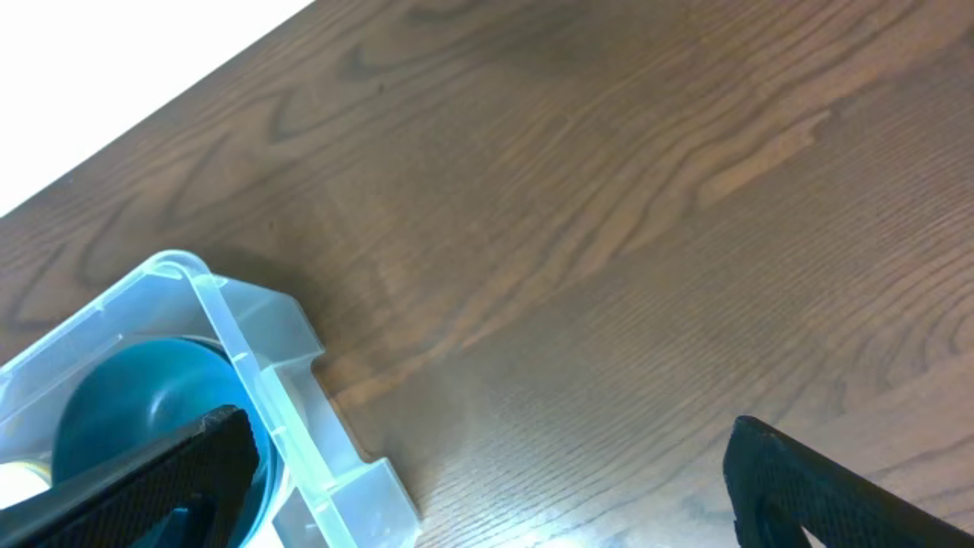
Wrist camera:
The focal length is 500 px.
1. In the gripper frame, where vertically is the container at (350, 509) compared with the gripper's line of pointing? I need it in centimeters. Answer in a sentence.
I'd say 19.7 cm down.
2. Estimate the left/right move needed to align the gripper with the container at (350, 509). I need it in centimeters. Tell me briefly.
Should be 8.5 cm left.
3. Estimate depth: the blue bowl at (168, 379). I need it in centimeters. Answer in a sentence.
I'd say 38.8 cm.
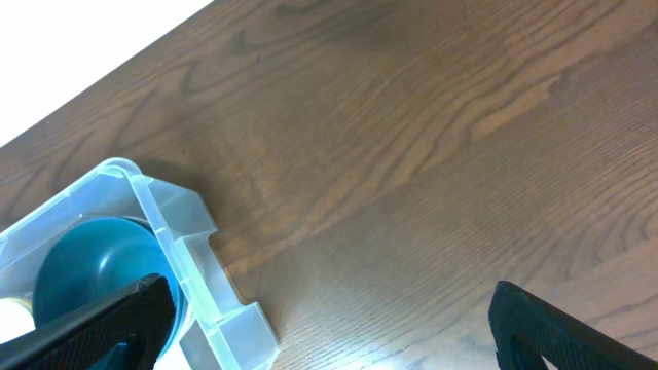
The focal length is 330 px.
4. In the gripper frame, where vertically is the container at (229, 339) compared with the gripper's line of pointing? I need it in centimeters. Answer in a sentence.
I'd say 18.6 cm down.
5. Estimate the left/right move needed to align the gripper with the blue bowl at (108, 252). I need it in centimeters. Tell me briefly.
Should be 25.4 cm left.
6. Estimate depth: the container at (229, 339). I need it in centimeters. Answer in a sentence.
I'd say 30.5 cm.
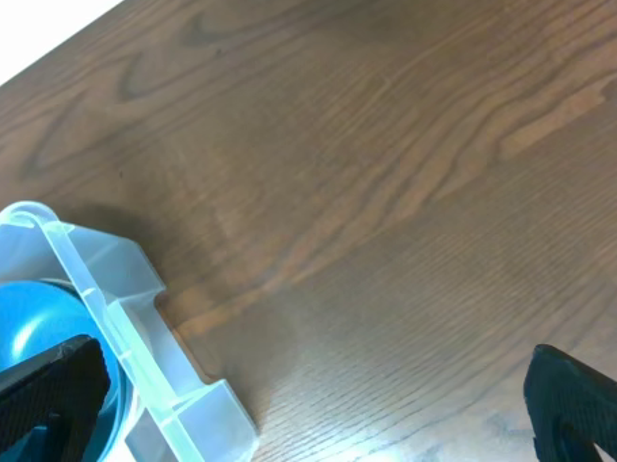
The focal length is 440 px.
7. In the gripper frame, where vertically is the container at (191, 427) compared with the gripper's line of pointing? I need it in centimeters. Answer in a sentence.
I'd say 19.7 cm down.
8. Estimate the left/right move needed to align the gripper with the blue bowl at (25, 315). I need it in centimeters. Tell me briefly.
Should be 25.7 cm left.
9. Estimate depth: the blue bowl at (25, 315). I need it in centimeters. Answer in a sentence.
I'd say 39.1 cm.
